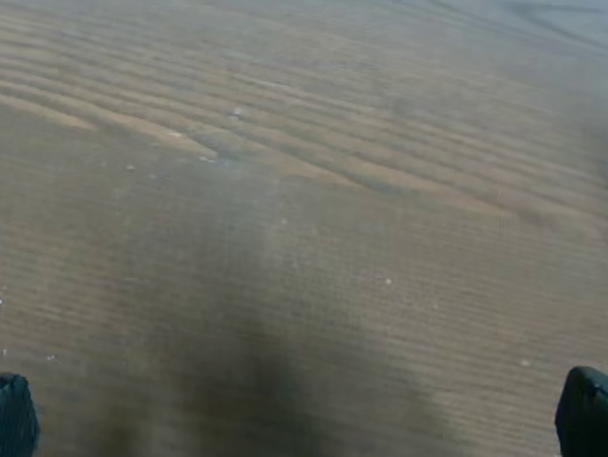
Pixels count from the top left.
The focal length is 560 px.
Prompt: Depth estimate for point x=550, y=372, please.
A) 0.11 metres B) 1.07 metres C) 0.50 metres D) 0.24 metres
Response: D)

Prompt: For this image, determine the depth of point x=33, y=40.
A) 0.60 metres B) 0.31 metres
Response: B)

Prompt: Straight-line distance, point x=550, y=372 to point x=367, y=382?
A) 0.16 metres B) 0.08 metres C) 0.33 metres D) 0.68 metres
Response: B)

